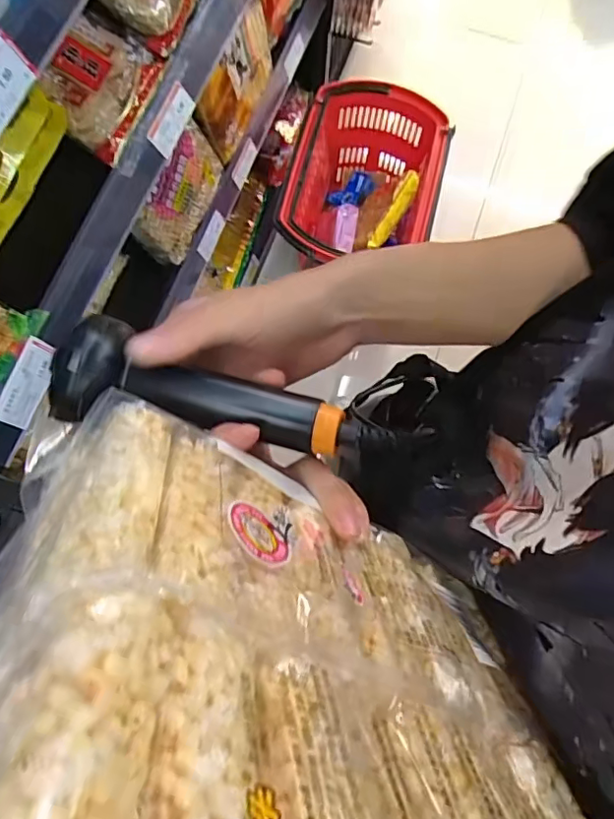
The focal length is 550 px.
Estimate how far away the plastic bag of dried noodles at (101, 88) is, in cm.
66.7
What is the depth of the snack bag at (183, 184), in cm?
94.8
